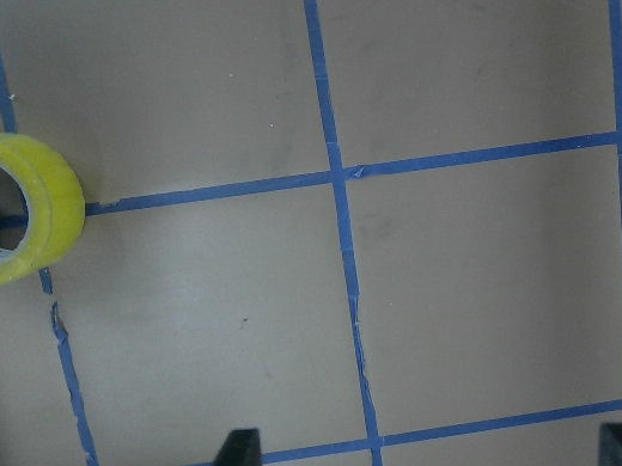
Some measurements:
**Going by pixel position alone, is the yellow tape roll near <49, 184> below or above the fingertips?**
Above.

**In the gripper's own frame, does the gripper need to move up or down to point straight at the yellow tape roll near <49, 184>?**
Up.

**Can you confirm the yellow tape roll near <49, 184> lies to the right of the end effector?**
No.

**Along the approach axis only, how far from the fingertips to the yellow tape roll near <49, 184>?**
248 mm.

